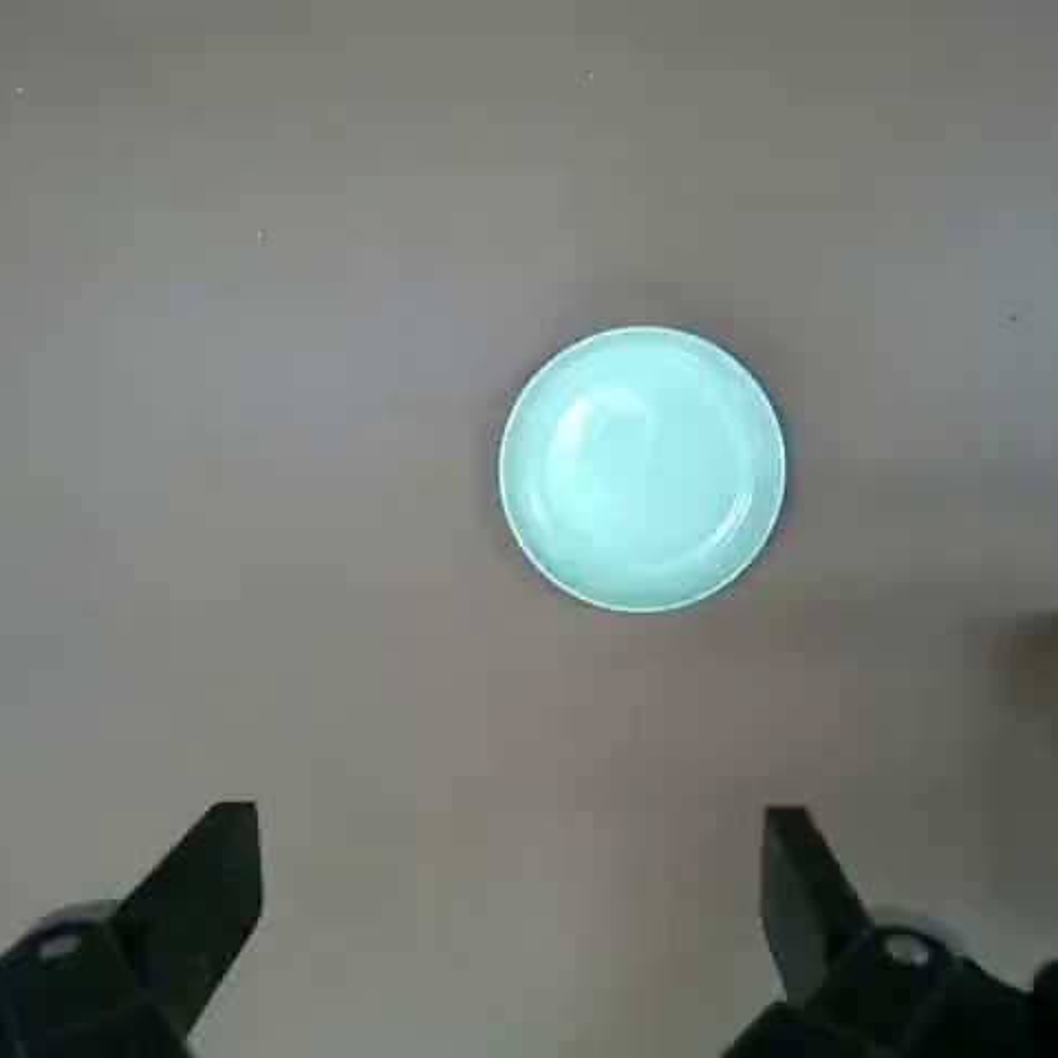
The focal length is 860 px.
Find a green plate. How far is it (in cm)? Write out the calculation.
Location: (642, 472)
Endpoints: (541, 368), (742, 569)
Size in pixels = sqrt((742 - 541)**2 + (569 - 368)**2) = 284 px
Actual size ~ 20.0 cm
Distance = focal length * actual size / size in pixels = 860 * 20.0 / 284 = 60.6 cm
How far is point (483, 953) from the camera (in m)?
0.683
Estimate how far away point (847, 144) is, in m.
0.580
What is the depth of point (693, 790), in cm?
65.3
